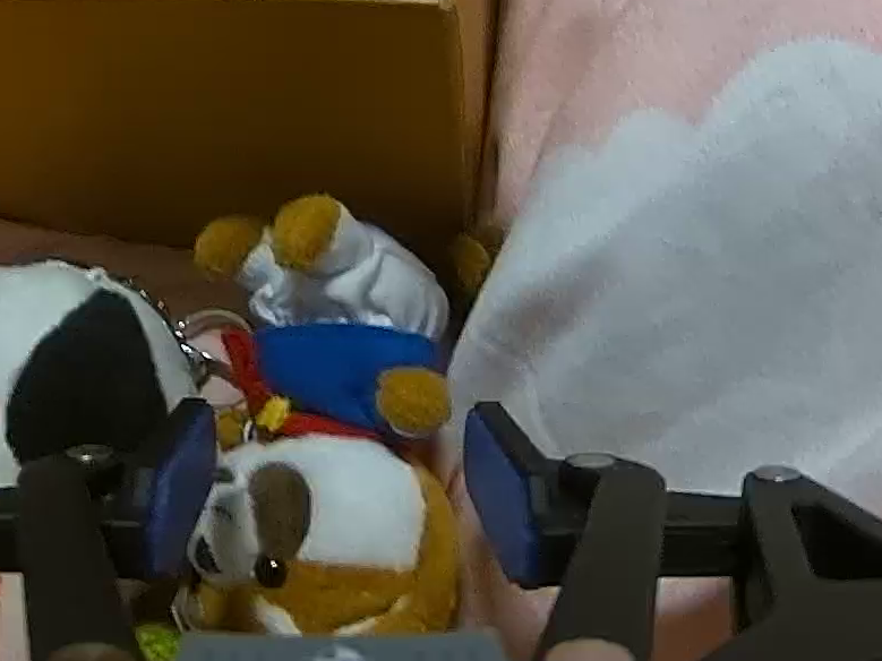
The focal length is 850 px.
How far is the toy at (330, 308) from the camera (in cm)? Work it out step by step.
Actual size ~ 5.4 cm
Edge pixels: (292, 202), (377, 434)
Size in the image = sqrt((377 - 292)**2 + (434 - 202)**2) = 247 px
Distance = focal length * actual size / size in the image = 850 * 5.4 / 247 = 18.6 cm
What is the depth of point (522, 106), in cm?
21.9
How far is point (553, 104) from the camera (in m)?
0.209
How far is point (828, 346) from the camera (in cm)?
13.4
